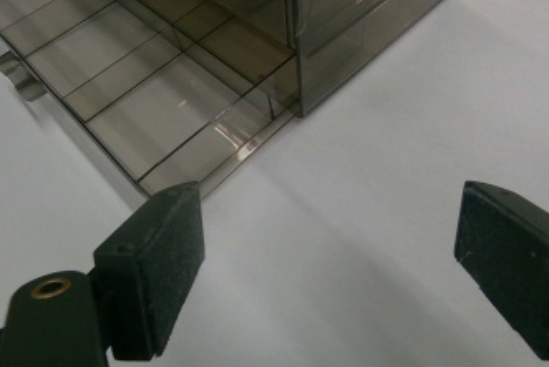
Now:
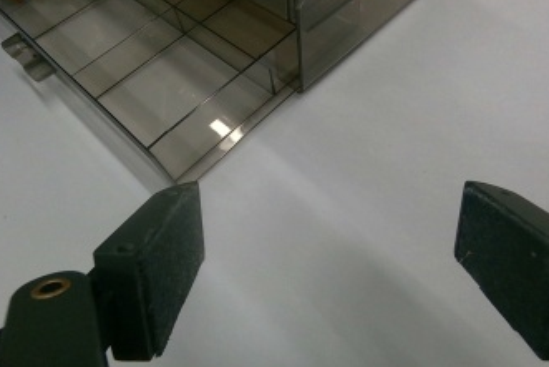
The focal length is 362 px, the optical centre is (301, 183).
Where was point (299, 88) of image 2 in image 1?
[299, 113]
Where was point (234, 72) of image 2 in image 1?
[234, 95]
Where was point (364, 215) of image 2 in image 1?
[364, 251]
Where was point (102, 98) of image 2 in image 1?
[92, 122]
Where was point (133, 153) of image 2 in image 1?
[127, 179]
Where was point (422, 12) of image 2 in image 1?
[429, 31]
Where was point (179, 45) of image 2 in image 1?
[177, 64]
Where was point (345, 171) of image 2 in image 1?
[346, 203]
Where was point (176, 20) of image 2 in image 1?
[175, 37]
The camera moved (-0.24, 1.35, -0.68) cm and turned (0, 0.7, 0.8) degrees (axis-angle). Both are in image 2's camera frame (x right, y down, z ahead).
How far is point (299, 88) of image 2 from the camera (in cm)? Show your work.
Match in image 1: (299, 113)
Lens distortion: small
With the camera's turn undone = (299, 113) rotated by (0, -0.7, -0.8) degrees = (294, 113)
Disparity in y = 113 - 88 = 25 px
Pixels from centre = 113 - 183 = -70 px
Depth = (focal length · move down - pixels from centre · move ahead) / disparity = (362 · 1.35 - (-70) · (-0.68)) / 25 = (488.7 - 47.6) / 25 = 441.1 / 25 = 17.6 cm
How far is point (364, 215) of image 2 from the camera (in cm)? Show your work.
Match in image 1: (364, 251)
Lens distortion: small
With the camera's turn undone = (364, 251) rotated by (0, -0.7, -0.8) degrees = (360, 250)
Disparity in y = 250 - 215 = 35 px
Pixels from centre = 250 - 183 = 67 px
Depth = (focal length · move down - pixels from centre · move ahead) / disparity = (362 · 1.35 - 67 · (-0.68)) / 35 = (488.7 - (-45.56)) / 35 = 534.26 / 35 = 15.3 cm
